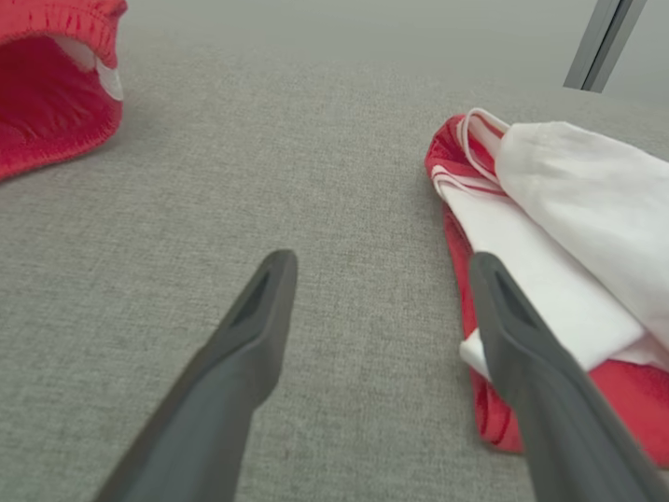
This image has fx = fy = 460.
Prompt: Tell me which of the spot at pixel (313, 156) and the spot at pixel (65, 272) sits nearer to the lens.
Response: the spot at pixel (65, 272)

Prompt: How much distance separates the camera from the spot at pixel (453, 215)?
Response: ~0.180 meters

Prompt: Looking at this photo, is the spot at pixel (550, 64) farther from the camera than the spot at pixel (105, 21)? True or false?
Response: true

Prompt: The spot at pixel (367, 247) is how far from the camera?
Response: ~0.193 meters

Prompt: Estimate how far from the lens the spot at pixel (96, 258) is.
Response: ~0.187 meters

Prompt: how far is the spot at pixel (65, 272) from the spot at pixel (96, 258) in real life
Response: ~0.011 meters

